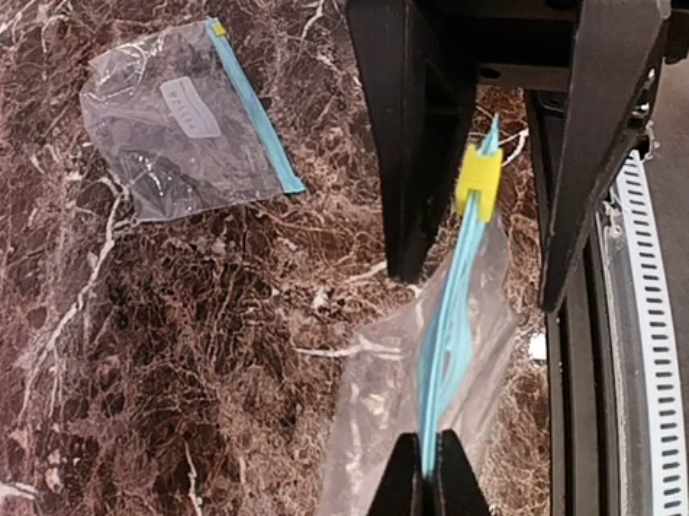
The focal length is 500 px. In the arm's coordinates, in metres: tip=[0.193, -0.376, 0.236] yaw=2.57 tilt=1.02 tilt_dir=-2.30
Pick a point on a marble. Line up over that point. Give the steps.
Marble: pixel (147, 394)
Where the gripper would land: (339, 466)
Offset right in the image ~ -0.127 m
Offset up in the image ~ 0.030 m
Image right, in the arm's axes = (cos(yaw), sin(yaw)) = (cos(2.57), sin(2.57)) = (-0.841, 0.541)
Image up, in the arm's axes = (-sin(yaw), cos(yaw)) = (-0.541, -0.841)
Move = offset right * image right + offset up * image up = -0.127 * (-0.841, 0.541) + 0.030 * (-0.541, -0.841) = (0.091, -0.094) m
New position = tip + move = (0.193, -0.376) + (0.091, -0.094) = (0.284, -0.470) m
Distance to move = sqrt(0.091**2 + (-0.094)**2) = 0.131 m
Lined up to begin with (within 0.02 m)? 0.131 >= 0.02, so no
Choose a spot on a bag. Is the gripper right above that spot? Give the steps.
Bag: pixel (176, 121)
Where the gripper would land: (339, 466)
Offset right in the image ~ -0.149 m
Offset up in the image ~ 0.238 m
Image right, in the arm's axes = (cos(yaw), sin(yaw)) = (cos(2.57), sin(2.57)) = (-0.841, 0.541)
Image up, in the arm's axes = (-sin(yaw), cos(yaw)) = (-0.541, -0.841)
Move = offset right * image right + offset up * image up = -0.149 * (-0.841, 0.541) + 0.238 * (-0.541, -0.841) = (-0.003, -0.281) m
New position = tip + move = (0.193, -0.376) + (-0.003, -0.281) = (0.190, -0.657) m
Distance to move = sqrt((-0.003)**2 + (-0.281)**2) = 0.281 m
Lined up (within 0.02 m)? 0.281 >= 0.02, so no
